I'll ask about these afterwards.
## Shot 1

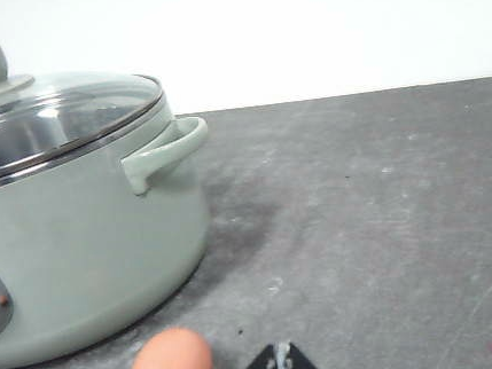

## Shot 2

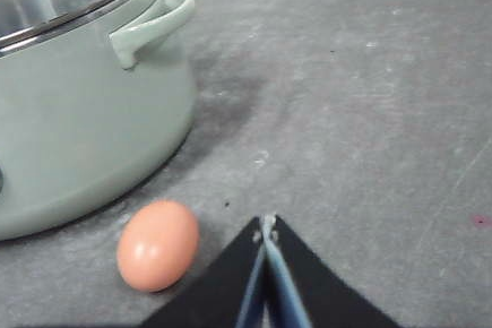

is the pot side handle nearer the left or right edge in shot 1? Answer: Left.
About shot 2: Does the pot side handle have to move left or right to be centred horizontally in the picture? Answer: Right.
